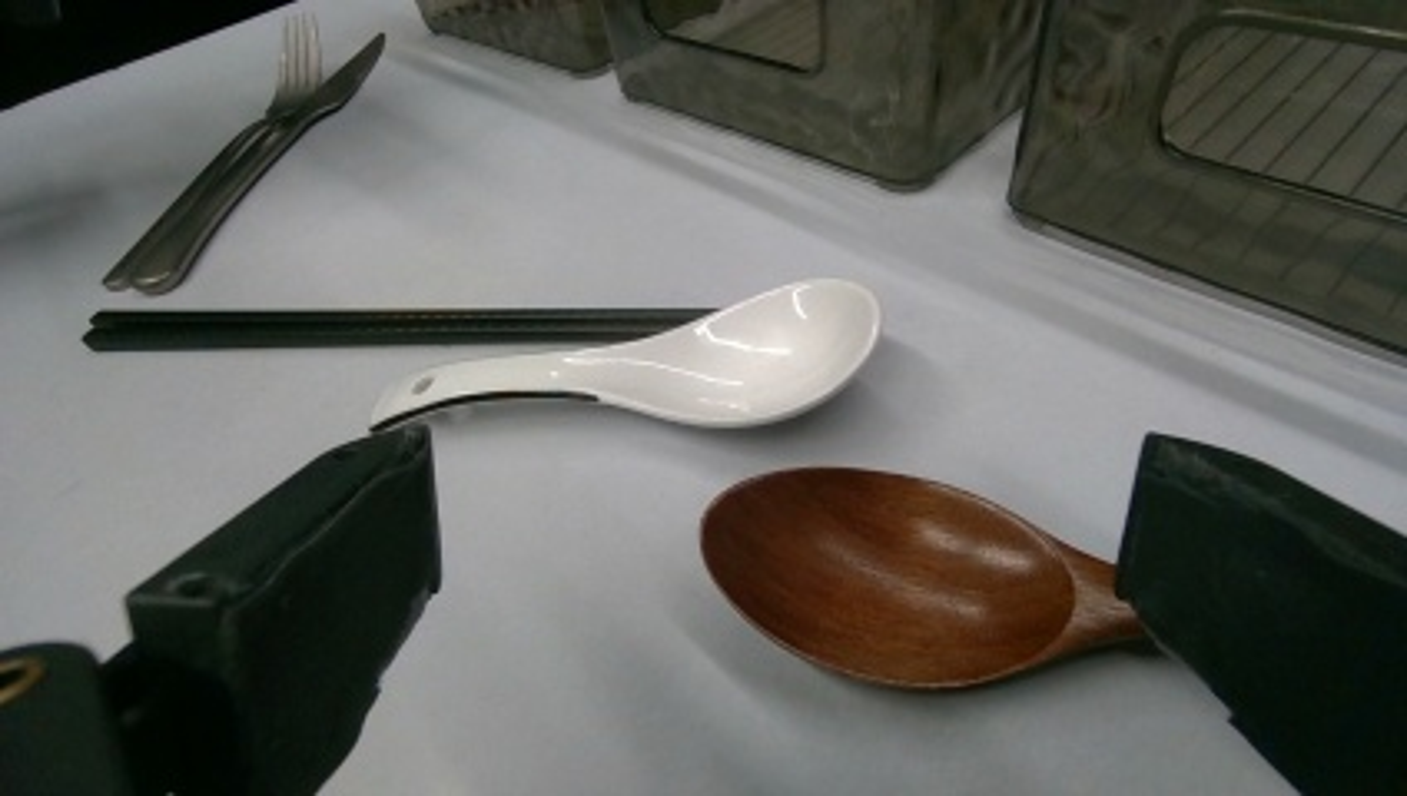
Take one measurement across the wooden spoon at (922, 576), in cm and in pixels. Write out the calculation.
Real size ~ 3.8 cm
Edges: (904, 689), (938, 483)
Apparent size = sqrt((938 - 904)**2 + (689 - 483)**2) = 209 px
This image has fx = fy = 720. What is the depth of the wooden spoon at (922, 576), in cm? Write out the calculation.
Distance from the camera = focal length * real size / apparent size = 720 * 3.8 / 209 = 13.1 cm
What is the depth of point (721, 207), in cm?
23.6
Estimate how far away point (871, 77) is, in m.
0.21
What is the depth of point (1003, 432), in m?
0.16
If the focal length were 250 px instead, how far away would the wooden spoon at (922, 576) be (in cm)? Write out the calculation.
Distance from the camera = focal length * real size / apparent size = 250 * 3.8 / 209 = 4.5 cm
